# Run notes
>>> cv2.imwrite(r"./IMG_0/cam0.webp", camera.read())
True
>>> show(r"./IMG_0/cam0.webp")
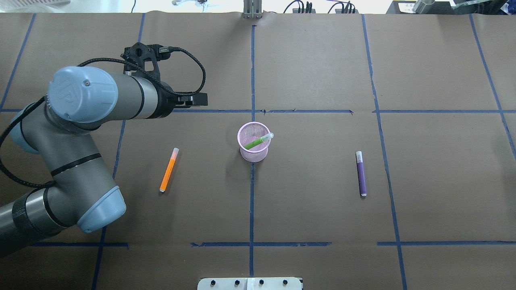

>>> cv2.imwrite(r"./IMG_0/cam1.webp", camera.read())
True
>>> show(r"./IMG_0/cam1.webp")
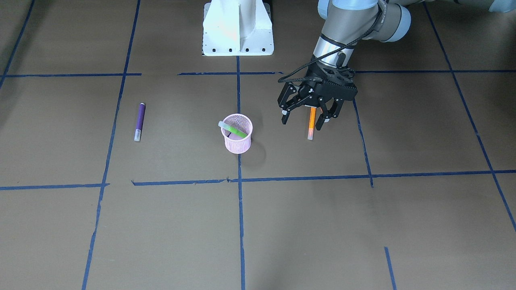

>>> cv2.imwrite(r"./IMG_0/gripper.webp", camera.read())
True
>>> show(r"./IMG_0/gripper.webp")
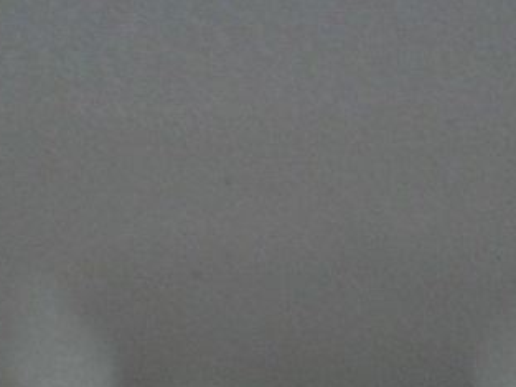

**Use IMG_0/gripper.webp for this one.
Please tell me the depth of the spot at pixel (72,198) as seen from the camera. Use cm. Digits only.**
12.2

